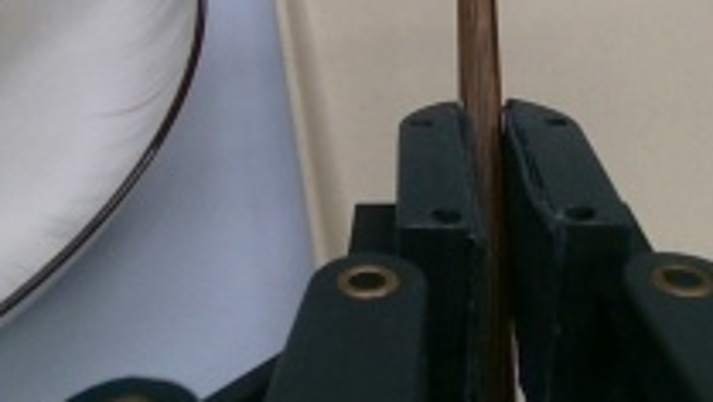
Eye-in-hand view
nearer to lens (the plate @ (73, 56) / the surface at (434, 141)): the surface at (434, 141)
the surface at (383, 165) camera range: 17.3 cm
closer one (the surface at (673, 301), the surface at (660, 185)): the surface at (673, 301)
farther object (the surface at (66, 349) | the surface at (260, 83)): the surface at (260, 83)
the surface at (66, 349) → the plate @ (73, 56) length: 7.0 cm
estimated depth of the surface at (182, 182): 17.1 cm
